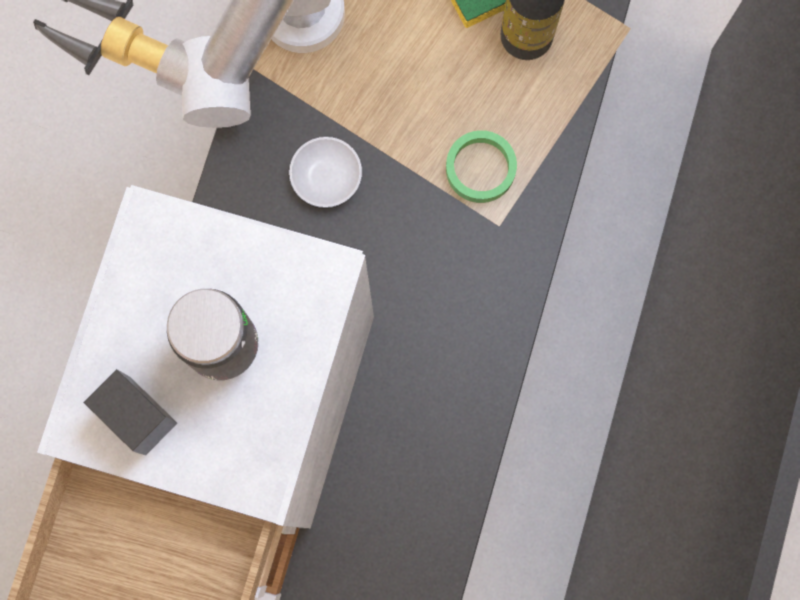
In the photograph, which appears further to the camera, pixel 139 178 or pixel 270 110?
pixel 139 178

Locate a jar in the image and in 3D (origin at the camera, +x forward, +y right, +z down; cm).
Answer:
[212,334], at (129.9, -18.1, 3.3)

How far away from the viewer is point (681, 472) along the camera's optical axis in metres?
1.736

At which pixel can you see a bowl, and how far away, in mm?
[325,172], 1875 mm

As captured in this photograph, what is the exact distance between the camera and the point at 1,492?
257.6 cm

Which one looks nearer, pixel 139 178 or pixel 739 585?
pixel 739 585

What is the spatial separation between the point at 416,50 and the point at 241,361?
714mm

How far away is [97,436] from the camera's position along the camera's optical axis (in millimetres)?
1409

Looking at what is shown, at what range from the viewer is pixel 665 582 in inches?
64.35

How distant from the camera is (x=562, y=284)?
2.641 meters

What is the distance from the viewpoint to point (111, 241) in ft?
4.741

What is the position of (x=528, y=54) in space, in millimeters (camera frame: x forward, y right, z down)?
(1883, 180, -343)

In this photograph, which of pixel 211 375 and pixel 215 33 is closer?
pixel 211 375

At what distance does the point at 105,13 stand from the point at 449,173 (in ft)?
1.691

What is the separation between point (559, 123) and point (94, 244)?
44.80 inches

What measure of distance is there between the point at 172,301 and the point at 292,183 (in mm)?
453

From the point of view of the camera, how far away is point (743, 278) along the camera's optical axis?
5.572 feet

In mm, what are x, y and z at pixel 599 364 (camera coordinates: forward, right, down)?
(2613, 387, 125)

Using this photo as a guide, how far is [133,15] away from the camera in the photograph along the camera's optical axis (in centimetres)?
274.2
